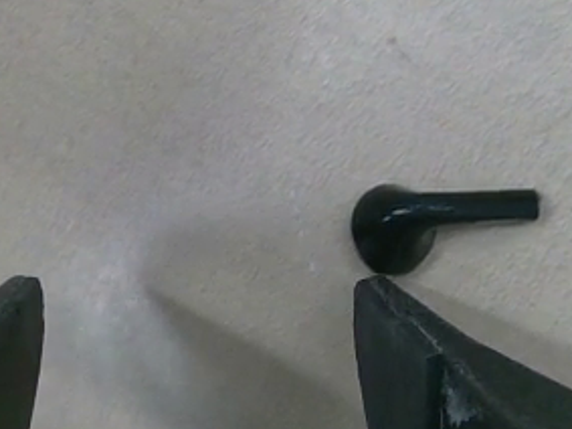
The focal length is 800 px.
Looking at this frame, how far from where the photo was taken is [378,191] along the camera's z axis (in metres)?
0.15

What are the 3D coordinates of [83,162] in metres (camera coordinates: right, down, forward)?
(-0.044, -0.011, 0.171)

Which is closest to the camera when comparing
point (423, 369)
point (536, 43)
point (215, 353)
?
point (423, 369)

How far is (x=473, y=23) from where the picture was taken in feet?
0.48

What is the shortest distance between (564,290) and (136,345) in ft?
0.28

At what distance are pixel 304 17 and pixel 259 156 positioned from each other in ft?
0.09

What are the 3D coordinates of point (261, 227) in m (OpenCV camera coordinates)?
(-0.005, 0.003, 0.160)

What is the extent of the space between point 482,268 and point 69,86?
94mm

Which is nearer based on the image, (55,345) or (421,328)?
(421,328)

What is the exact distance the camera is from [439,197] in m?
0.15

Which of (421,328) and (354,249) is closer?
(421,328)

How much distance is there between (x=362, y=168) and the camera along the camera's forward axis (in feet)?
0.51

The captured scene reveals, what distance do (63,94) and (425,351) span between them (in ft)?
0.34

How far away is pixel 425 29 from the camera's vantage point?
0.490 ft

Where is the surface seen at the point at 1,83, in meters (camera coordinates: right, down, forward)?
(-0.065, -0.030, 0.175)

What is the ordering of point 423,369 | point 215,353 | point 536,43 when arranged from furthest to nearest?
point 215,353, point 536,43, point 423,369

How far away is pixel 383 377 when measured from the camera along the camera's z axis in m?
0.13

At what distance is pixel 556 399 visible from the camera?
0.09m

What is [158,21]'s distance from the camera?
0.16 metres

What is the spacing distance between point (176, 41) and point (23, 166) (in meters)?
0.05

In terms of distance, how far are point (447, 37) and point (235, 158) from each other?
47 mm

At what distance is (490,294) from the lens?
149mm

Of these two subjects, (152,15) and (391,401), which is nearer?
(391,401)
